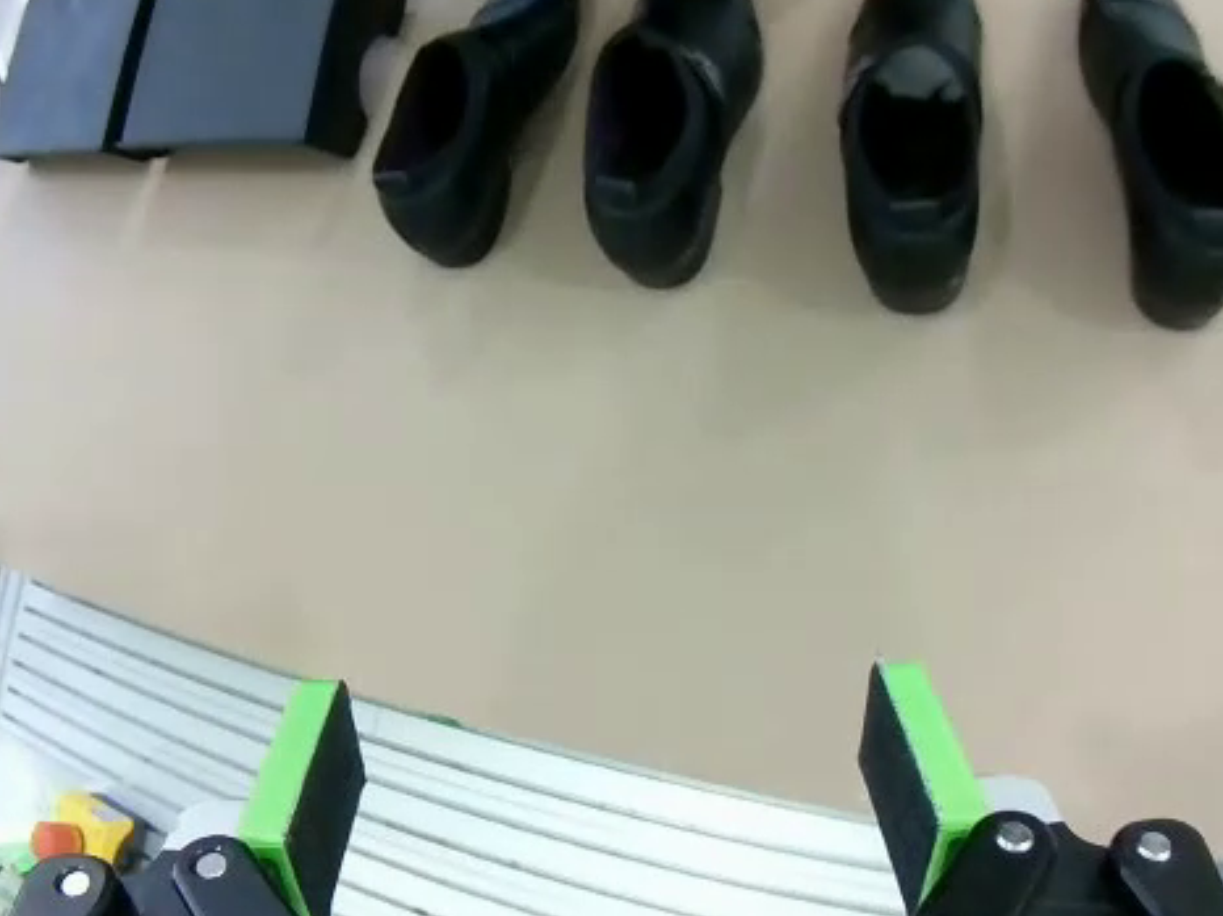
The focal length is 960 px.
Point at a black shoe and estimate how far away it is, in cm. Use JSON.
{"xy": [675, 85], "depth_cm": 53.5}
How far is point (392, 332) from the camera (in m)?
0.642
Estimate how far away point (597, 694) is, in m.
0.526
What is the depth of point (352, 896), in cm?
67.5
